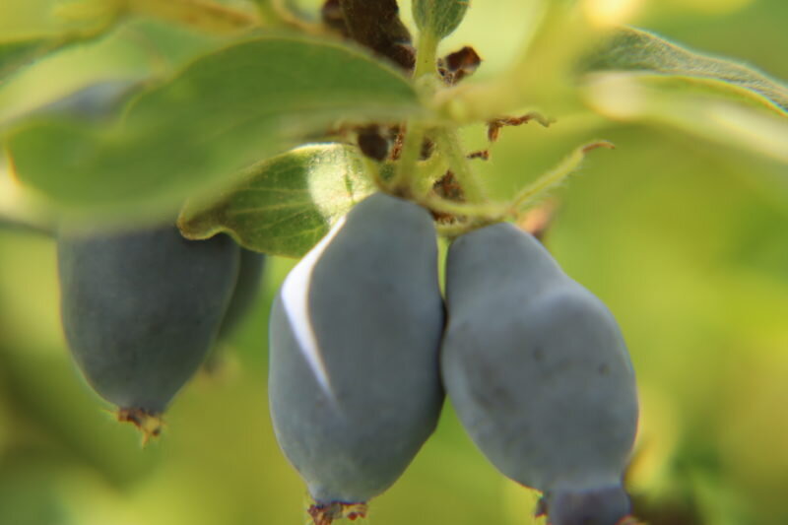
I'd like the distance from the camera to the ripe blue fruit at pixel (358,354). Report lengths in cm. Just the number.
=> 7.7
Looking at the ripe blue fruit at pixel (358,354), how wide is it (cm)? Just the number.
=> 1.0
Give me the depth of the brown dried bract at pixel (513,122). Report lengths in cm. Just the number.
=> 8.9
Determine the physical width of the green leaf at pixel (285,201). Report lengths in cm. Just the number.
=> 0.6
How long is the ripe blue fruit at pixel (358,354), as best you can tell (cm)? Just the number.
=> 1.9
